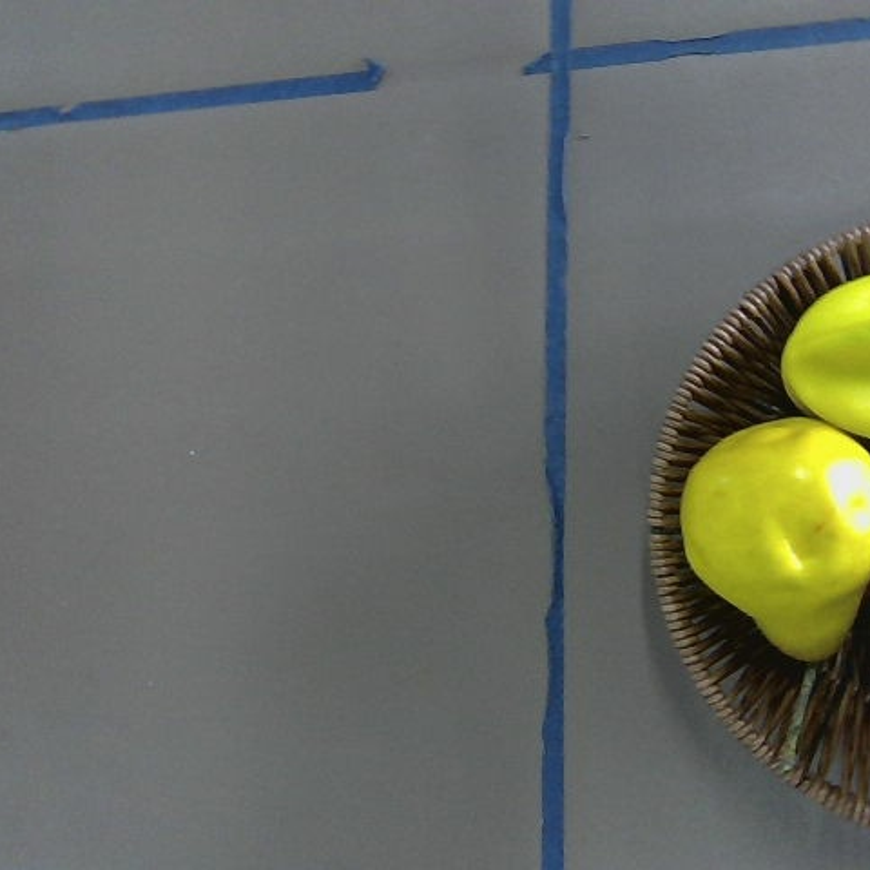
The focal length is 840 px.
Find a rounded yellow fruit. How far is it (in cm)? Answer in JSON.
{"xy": [785, 502], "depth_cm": 27.6}
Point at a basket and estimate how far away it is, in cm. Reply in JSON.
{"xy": [818, 724], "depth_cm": 32.4}
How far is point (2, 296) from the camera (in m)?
0.443
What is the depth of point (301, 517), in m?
0.402
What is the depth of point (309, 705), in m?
0.397
